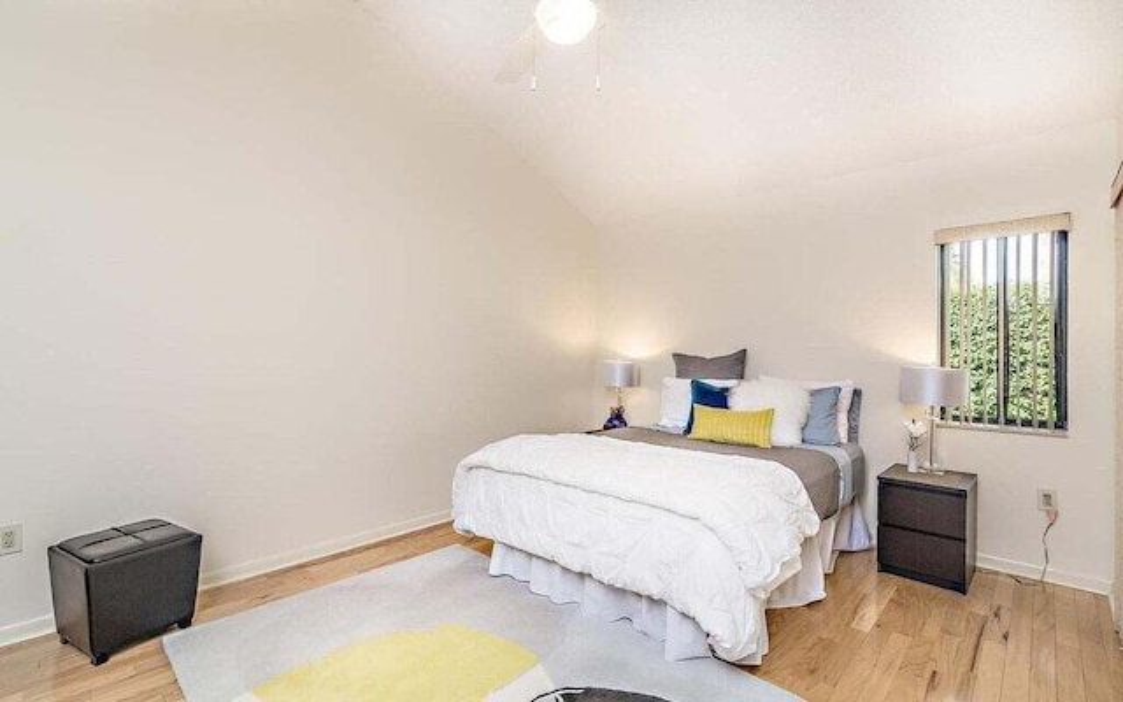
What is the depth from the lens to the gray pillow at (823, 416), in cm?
362.5
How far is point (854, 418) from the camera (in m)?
3.768
